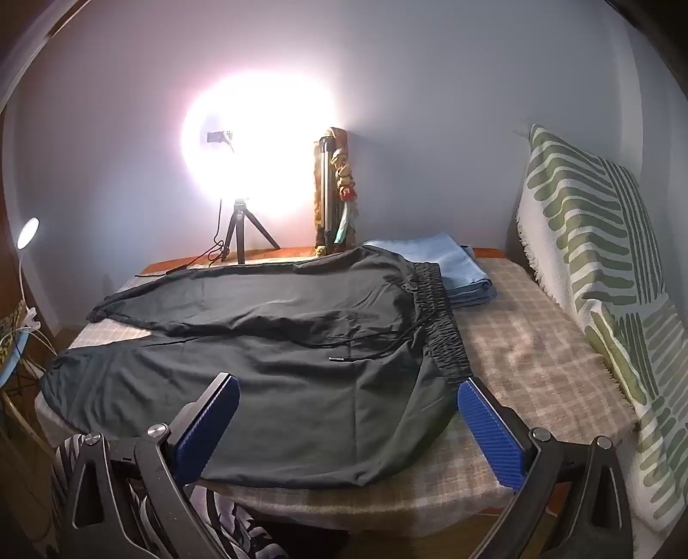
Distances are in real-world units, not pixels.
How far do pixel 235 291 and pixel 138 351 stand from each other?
0.25 meters

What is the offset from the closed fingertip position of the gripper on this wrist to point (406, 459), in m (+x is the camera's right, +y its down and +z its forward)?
(0.058, 0.125, 0.096)

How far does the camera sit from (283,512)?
7.89 inches

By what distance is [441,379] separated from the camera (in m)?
0.30

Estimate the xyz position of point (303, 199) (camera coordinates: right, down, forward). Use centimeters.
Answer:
(-11.3, -25.7, 66.6)

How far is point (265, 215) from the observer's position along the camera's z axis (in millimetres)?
688

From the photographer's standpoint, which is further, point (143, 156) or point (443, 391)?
point (143, 156)

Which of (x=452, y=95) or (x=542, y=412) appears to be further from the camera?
(x=452, y=95)

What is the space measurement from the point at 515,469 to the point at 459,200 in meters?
0.74

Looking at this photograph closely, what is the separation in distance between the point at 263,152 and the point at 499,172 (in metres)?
0.65

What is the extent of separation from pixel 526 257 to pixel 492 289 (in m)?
0.25

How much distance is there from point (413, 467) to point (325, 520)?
0.358ft

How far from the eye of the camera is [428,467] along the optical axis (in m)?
0.23

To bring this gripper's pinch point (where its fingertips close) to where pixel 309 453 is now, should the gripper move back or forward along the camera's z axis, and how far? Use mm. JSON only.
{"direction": "forward", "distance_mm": 125}

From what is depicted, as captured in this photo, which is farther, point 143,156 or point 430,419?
point 143,156

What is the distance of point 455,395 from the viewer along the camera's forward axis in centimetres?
27.9

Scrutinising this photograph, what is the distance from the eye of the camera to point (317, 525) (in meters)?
0.19

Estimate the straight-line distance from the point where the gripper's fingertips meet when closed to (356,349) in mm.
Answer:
261

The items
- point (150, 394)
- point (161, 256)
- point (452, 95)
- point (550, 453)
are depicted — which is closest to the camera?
point (550, 453)

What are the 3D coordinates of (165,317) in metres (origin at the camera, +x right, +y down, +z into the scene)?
(-0.381, 0.043, 0.467)

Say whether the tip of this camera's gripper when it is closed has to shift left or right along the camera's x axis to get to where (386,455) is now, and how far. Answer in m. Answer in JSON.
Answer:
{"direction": "right", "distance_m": 0.039}

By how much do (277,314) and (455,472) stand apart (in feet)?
1.13

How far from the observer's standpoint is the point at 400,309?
1.426 feet

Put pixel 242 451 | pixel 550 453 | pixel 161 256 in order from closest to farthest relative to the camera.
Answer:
pixel 550 453
pixel 242 451
pixel 161 256

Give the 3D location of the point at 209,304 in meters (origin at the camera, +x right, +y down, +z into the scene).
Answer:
(-0.286, 0.015, 0.505)

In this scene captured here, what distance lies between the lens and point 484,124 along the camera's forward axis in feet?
1.75

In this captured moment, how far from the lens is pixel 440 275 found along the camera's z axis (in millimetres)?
457
